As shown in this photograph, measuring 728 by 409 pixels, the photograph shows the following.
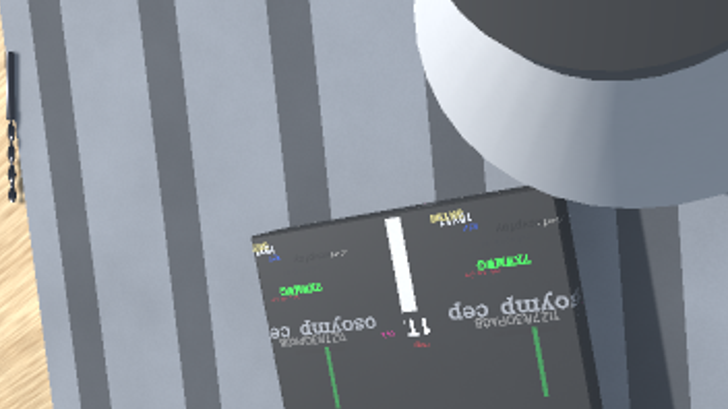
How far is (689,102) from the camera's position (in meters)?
0.087

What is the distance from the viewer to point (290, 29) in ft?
0.863

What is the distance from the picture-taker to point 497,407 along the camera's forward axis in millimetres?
228

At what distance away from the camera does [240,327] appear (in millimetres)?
278

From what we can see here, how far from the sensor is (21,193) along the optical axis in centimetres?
30.7

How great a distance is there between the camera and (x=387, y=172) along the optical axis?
0.257 metres

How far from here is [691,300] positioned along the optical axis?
233mm

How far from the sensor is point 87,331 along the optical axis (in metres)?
0.300

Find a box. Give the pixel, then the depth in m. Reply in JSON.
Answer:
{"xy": [437, 345], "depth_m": 0.231}

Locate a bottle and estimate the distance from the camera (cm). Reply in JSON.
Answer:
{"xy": [650, 7], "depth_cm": 6.0}
